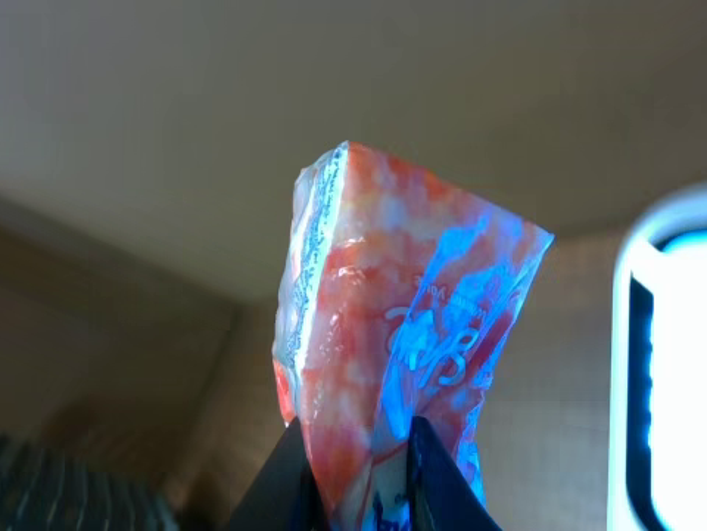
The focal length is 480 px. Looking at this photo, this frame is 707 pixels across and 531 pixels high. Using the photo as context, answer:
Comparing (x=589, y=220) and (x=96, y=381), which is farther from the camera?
(x=96, y=381)

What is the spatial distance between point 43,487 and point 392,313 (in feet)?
1.602

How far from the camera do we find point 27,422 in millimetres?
700

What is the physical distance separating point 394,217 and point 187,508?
638 millimetres

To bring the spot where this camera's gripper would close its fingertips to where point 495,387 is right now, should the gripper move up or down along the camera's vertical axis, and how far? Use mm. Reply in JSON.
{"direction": "down", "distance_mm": 36}

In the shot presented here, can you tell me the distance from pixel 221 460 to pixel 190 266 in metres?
0.259

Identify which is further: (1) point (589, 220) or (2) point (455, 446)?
(1) point (589, 220)

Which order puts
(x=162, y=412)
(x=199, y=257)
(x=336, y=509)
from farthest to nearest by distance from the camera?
1. (x=162, y=412)
2. (x=199, y=257)
3. (x=336, y=509)

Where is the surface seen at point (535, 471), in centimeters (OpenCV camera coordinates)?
(8.9, 10.0, 23.0)

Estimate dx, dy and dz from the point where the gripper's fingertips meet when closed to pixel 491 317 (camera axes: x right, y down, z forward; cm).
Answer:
(2.5, -2.4, 0.0)

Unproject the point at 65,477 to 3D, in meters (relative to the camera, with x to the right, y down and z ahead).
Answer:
(-0.279, 0.205, 0.469)

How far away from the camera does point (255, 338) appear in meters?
0.685

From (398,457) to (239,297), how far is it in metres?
0.694

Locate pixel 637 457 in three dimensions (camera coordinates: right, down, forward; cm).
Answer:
(7.9, 5.3, 12.9)

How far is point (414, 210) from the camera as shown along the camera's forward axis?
0.084m

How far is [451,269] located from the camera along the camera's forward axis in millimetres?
88

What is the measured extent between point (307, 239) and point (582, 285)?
216mm

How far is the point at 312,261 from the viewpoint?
0.084m

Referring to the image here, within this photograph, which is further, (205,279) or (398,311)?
(205,279)

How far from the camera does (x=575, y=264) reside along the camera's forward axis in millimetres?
267

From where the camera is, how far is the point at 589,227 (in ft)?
0.881

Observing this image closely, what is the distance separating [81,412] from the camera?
73.1 centimetres

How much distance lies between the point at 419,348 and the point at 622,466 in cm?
9.1

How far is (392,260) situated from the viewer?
0.082m

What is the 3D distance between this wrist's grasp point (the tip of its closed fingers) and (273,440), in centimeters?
42.3

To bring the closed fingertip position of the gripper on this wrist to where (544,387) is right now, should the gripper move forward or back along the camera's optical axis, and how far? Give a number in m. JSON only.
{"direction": "forward", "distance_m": 0.153}

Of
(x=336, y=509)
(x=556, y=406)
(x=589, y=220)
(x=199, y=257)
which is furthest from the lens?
(x=199, y=257)
